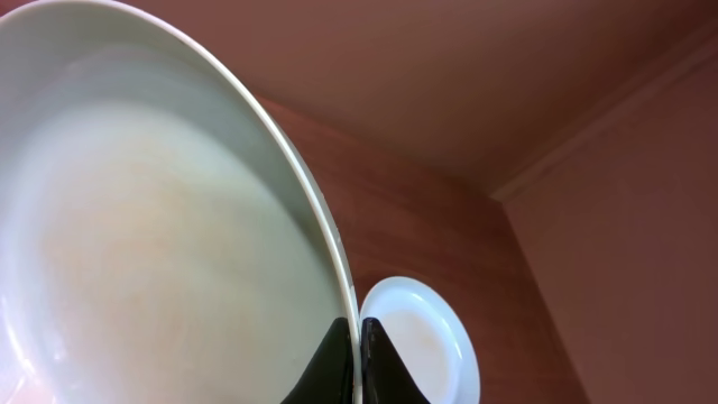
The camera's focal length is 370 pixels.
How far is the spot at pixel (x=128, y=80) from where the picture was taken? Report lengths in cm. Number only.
10.9

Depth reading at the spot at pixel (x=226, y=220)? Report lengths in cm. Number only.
10.9

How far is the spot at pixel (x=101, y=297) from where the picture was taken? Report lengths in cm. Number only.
12.7

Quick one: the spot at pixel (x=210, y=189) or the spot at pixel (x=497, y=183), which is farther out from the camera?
spot at pixel (x=497, y=183)

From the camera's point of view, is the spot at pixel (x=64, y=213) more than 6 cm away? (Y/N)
Y.

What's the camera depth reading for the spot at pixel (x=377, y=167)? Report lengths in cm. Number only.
63.5

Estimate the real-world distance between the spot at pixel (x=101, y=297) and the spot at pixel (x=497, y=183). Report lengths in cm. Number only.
81.9

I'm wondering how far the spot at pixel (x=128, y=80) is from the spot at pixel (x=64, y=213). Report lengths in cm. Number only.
5.5

